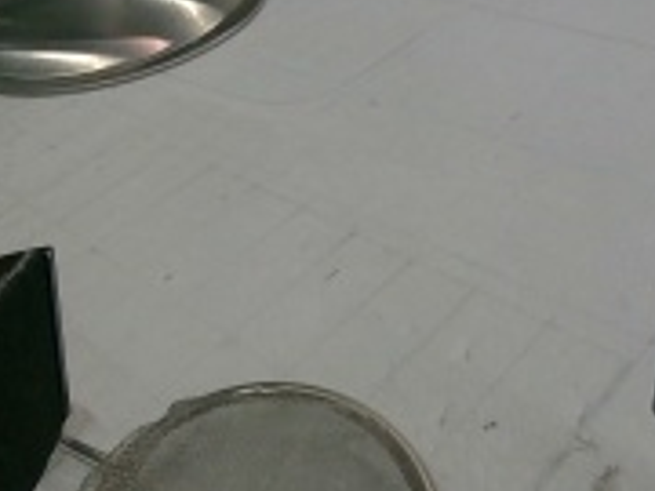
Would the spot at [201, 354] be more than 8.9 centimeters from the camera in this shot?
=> Yes
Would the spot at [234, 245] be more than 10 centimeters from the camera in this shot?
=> Yes
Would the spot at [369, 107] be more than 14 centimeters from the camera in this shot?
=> Yes
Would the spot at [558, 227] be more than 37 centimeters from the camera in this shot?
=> No
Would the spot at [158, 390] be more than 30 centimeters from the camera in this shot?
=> No
